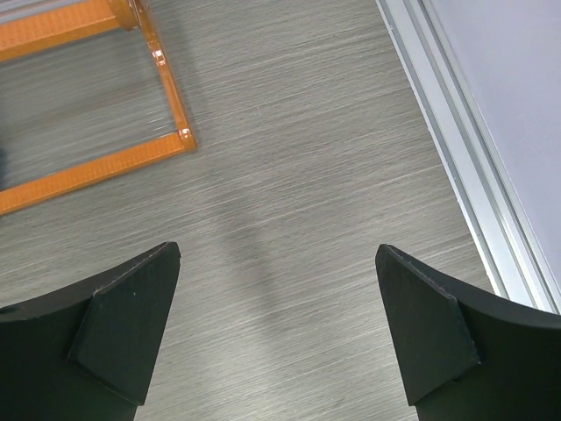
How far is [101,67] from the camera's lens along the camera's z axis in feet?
1.247

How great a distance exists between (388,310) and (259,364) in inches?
9.13

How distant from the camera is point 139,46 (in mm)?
386

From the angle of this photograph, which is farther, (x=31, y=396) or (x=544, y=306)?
(x=544, y=306)

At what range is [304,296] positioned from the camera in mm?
343

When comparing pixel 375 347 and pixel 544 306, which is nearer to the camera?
pixel 375 347

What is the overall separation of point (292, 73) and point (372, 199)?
6.60 inches

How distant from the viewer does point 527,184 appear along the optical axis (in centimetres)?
38.9

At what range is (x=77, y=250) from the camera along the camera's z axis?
0.344m

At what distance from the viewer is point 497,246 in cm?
36.7

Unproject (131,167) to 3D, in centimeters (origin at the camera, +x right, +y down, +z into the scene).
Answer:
(-15.1, -4.3, 34.2)

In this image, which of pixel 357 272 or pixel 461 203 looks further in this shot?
pixel 461 203

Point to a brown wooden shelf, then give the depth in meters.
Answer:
[88,171], 0.339 meters

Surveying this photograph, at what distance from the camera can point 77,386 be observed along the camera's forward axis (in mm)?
77

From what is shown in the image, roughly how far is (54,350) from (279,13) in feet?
1.393

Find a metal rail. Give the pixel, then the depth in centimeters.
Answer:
[465,167], 38.3 centimeters

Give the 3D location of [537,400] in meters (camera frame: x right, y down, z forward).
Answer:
(0.046, 0.034, 0.061)

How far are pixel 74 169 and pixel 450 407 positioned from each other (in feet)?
1.202

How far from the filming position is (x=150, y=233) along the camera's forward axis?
0.349 metres
